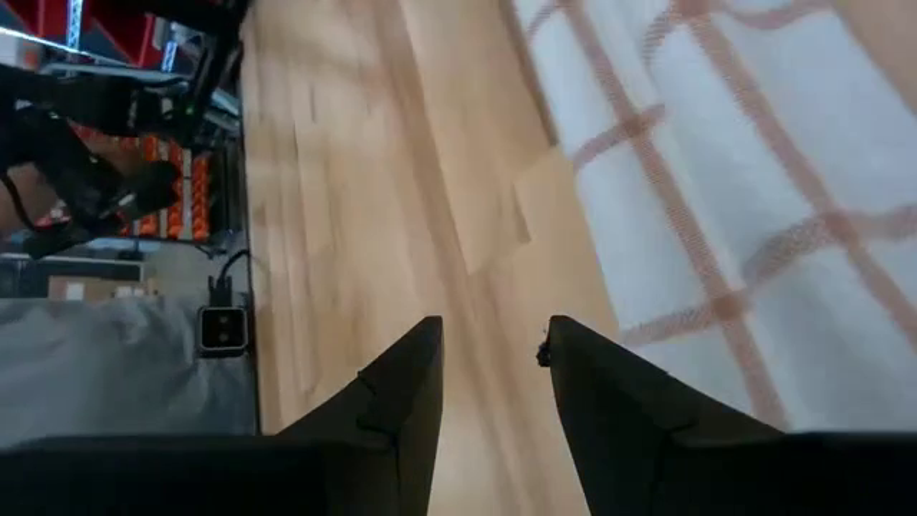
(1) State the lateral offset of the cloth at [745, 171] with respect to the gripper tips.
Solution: Just about 7.5 centimetres to the right.
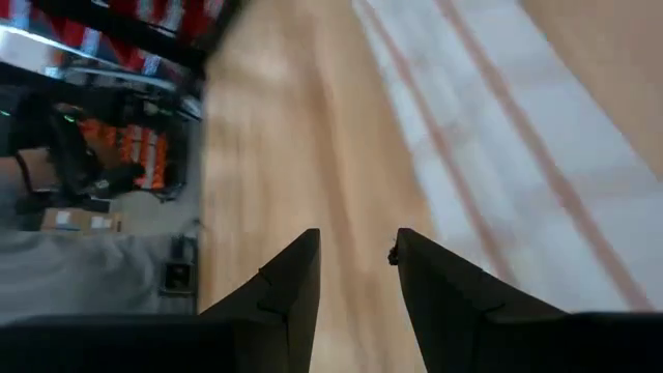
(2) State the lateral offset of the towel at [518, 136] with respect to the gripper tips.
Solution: Just about 9.6 centimetres to the right.
